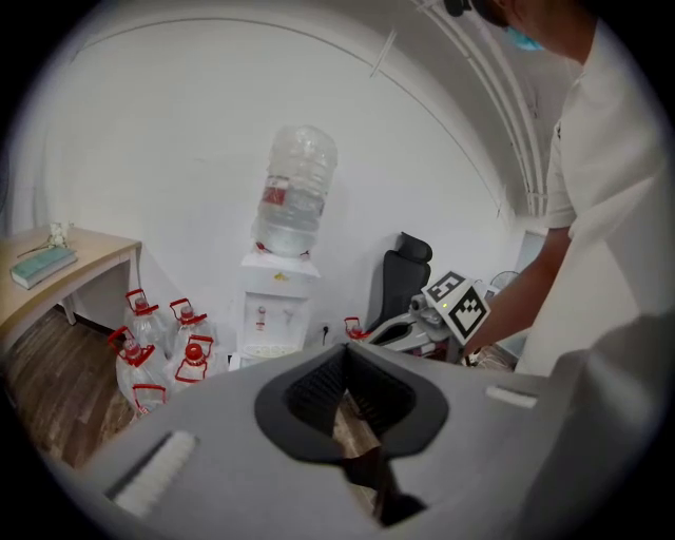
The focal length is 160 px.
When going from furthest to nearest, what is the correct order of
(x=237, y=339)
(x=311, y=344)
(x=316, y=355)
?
1. (x=311, y=344)
2. (x=237, y=339)
3. (x=316, y=355)

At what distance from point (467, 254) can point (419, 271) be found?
1.000m

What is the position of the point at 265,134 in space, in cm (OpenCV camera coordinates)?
(-36.0, -65.0, 59.5)

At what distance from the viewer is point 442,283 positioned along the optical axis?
214 millimetres

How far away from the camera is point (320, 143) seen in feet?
1.590

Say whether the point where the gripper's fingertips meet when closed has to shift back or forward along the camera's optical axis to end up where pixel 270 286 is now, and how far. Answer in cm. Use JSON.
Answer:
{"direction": "forward", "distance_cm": 43.9}

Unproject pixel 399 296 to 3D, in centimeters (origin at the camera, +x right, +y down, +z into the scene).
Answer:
(41.1, 19.8, 104.8)

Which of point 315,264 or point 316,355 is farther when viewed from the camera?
point 315,264

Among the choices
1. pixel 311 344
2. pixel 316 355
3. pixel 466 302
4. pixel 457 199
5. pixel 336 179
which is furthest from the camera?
pixel 457 199

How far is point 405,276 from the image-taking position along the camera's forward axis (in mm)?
1064

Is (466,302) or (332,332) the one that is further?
(332,332)

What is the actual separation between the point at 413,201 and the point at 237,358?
55.90 inches

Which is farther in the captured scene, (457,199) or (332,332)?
(457,199)

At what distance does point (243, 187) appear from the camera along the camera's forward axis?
638mm

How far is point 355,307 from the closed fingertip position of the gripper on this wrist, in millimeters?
1049

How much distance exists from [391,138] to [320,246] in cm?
87.1

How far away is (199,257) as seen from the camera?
0.644 meters

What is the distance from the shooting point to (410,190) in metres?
1.022

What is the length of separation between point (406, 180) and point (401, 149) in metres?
0.227

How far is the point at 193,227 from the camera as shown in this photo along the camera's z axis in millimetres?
594

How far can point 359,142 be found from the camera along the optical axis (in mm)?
796

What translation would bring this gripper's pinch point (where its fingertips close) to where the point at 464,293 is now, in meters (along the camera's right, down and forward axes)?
(0.149, -0.021, 0.059)

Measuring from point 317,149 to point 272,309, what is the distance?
2.076 feet

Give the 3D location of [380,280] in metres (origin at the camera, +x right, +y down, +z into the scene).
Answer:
(0.298, 0.086, 1.139)

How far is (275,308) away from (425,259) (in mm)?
1088

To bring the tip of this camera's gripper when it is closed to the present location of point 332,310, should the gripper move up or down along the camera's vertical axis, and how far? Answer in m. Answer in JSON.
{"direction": "down", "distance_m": 0.236}

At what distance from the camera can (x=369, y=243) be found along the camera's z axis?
39.98 inches
